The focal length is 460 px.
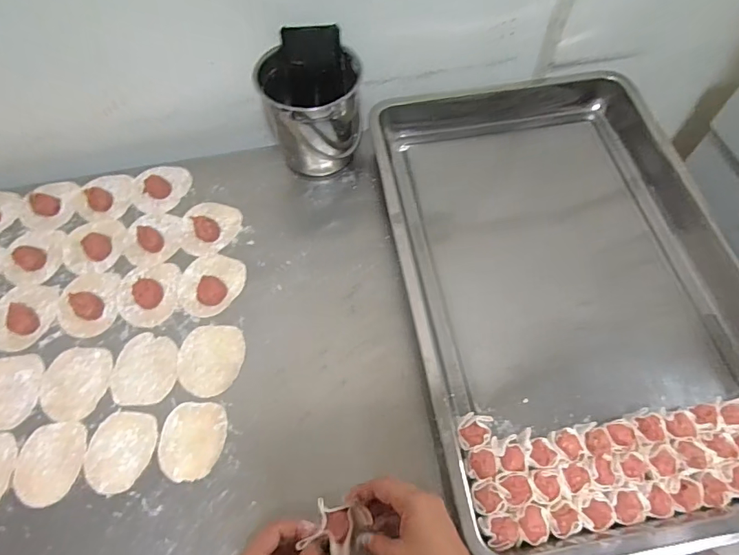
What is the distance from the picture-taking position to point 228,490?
46.7 centimetres

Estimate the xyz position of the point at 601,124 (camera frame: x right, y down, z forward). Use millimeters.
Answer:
(341, -225, 678)

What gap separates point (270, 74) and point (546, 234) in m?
0.423

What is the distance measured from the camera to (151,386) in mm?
515

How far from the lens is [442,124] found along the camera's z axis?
71.5cm

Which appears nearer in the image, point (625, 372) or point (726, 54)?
point (625, 372)

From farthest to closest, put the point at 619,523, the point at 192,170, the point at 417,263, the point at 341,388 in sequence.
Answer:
the point at 192,170 → the point at 417,263 → the point at 341,388 → the point at 619,523

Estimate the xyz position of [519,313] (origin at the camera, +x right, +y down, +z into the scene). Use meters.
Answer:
(0.185, 0.045, 0.569)

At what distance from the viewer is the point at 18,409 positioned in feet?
1.660

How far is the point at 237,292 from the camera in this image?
0.569 metres

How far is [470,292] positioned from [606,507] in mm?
263

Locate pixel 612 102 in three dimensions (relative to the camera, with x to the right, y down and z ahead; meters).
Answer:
(0.361, -0.259, 0.685)

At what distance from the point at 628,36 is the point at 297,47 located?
1.538 feet

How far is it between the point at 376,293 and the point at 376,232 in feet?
0.290

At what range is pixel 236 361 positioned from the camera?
53.1cm

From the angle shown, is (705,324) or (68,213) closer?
(705,324)

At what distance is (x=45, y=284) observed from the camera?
58.1cm

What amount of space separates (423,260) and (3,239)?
1.805 ft

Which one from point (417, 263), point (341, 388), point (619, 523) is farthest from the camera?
point (417, 263)

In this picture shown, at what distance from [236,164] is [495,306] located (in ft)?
1.367

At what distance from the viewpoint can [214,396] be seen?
0.508 m

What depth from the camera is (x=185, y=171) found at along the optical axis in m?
0.665

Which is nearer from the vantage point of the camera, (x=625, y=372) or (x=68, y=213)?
(x=625, y=372)
